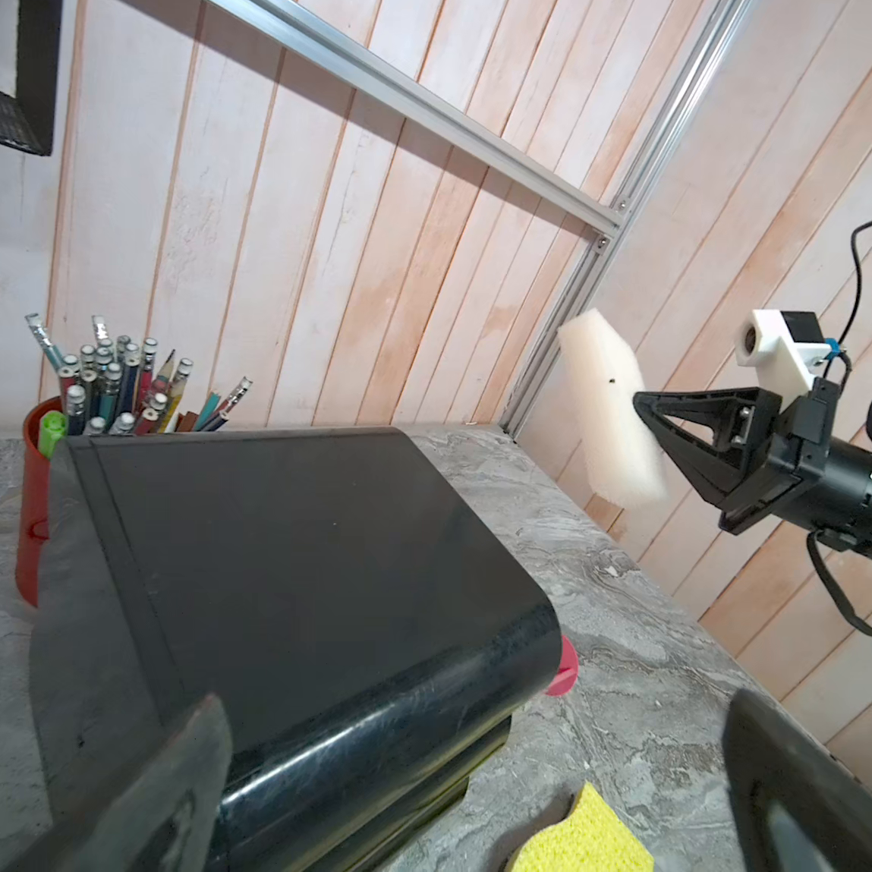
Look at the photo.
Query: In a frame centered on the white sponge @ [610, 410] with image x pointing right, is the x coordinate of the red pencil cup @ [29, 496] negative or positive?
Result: Negative
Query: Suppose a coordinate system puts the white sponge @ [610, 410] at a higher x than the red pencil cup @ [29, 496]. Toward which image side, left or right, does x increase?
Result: Right
